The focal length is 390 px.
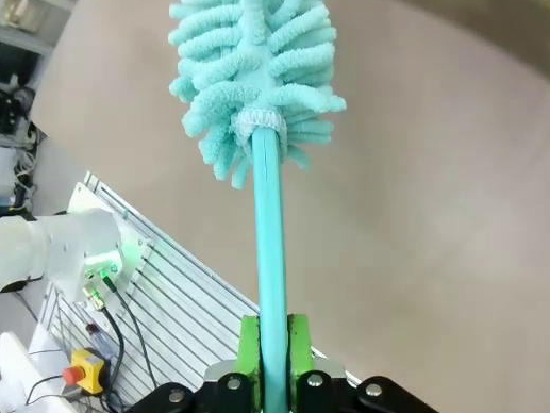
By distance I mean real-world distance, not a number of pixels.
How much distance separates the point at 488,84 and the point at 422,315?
0.25m

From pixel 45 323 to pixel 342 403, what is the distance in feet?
3.34

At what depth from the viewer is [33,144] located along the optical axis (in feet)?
6.75

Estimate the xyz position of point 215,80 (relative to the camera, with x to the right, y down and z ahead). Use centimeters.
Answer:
(-2.2, -4.9, 14.3)

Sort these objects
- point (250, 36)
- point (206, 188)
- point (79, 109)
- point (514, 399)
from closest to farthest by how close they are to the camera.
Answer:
point (250, 36)
point (514, 399)
point (206, 188)
point (79, 109)

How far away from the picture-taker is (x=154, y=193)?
0.55 m

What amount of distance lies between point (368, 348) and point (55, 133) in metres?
0.68

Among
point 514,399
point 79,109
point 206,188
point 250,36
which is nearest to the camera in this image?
point 250,36

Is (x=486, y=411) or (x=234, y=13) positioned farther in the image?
(x=486, y=411)

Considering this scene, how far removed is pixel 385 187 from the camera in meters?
0.40

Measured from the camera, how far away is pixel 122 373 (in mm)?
724

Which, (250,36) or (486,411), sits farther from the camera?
(486,411)

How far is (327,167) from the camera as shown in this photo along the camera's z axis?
43.2cm

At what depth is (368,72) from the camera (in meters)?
0.41

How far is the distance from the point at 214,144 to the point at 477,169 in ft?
1.01

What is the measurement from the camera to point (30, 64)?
6.512 ft

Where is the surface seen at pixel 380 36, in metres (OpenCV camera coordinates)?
(0.121, -0.192, 0.401)

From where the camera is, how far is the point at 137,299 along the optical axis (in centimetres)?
70.1

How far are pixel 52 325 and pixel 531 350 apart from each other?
39.32 inches

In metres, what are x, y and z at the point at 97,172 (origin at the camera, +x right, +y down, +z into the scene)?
(-0.300, -0.060, 0.610)

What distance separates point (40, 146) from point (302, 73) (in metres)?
2.38

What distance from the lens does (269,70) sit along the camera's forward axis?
14.6 cm
